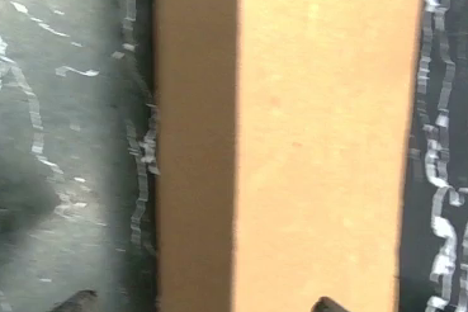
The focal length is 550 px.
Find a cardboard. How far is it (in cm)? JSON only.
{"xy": [287, 5], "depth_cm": 17.0}
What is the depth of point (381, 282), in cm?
23.7
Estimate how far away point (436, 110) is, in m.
0.33
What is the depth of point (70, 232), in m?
0.20
